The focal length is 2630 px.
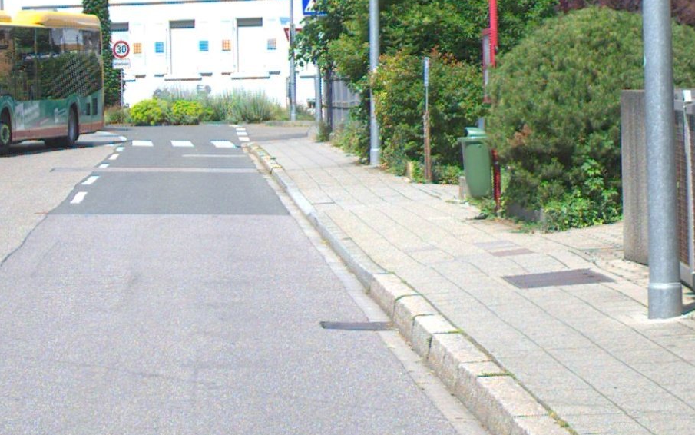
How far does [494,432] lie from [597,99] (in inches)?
480

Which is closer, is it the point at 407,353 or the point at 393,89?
the point at 407,353

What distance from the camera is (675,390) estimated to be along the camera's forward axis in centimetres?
1263

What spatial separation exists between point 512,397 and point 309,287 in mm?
8650

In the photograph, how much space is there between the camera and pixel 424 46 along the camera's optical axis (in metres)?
38.9

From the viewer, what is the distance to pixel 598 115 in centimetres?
2421

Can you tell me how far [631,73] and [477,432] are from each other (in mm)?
12411

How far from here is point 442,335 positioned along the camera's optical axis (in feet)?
53.3

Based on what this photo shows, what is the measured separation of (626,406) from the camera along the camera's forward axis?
12.1m

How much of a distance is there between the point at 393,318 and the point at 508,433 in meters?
6.53

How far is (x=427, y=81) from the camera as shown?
127 ft

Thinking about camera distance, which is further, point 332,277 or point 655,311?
point 332,277

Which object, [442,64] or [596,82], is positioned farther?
[442,64]

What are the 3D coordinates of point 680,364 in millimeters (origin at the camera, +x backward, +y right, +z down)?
(-13793, 1728, 759)

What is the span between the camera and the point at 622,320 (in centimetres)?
1599

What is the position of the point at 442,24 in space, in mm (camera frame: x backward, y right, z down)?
(-42002, 1510, -3053)

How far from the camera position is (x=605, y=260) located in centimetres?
2013

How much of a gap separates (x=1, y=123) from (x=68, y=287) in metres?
33.2

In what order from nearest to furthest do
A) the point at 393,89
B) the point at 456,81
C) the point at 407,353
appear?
the point at 407,353 → the point at 456,81 → the point at 393,89

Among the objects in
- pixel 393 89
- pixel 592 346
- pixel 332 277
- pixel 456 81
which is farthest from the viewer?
pixel 393 89

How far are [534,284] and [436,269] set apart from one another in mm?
2335

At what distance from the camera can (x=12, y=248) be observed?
25.4m

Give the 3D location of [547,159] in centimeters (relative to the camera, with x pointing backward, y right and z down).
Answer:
(-2457, 185, -54)
